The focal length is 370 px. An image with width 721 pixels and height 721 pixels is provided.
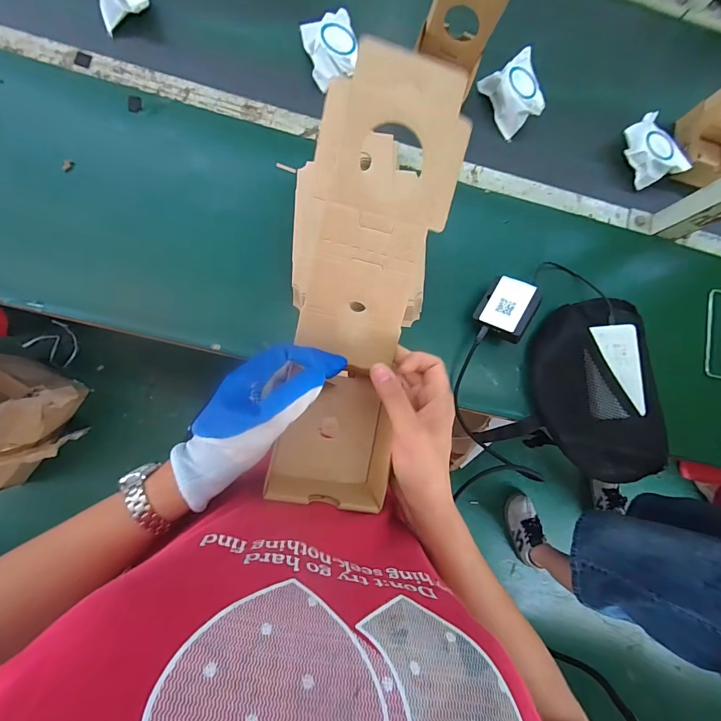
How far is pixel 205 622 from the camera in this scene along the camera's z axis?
0.18 meters

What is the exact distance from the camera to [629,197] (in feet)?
2.25

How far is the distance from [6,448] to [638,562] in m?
1.56

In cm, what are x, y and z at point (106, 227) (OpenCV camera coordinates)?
(-35.4, -18.5, 51.9)

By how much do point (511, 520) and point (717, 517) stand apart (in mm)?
536

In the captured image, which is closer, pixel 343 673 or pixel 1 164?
pixel 343 673

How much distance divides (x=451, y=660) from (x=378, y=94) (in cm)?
37.7

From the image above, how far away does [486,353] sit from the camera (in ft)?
1.92

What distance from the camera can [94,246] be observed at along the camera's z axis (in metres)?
0.51

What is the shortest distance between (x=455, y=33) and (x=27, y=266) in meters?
0.72

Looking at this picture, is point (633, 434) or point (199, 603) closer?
point (199, 603)

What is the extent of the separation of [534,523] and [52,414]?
4.928 feet

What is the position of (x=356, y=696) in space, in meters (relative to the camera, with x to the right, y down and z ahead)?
(-0.002, 0.151, 0.167)

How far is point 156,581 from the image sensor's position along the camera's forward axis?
196 mm

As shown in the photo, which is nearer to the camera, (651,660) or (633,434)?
(633,434)

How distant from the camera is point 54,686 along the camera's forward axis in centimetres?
14.7

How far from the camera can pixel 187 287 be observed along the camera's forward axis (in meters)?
0.52

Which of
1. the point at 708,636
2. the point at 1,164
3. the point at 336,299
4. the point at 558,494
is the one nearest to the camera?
the point at 336,299

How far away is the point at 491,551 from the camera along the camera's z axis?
126.8cm

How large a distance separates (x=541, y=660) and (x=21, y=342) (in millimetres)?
1542

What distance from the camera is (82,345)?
1167 millimetres

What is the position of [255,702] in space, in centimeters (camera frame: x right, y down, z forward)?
(-4.4, 14.4, 15.6)

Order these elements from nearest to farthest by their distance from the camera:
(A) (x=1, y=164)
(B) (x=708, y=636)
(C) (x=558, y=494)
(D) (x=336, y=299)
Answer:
(D) (x=336, y=299) < (A) (x=1, y=164) < (B) (x=708, y=636) < (C) (x=558, y=494)
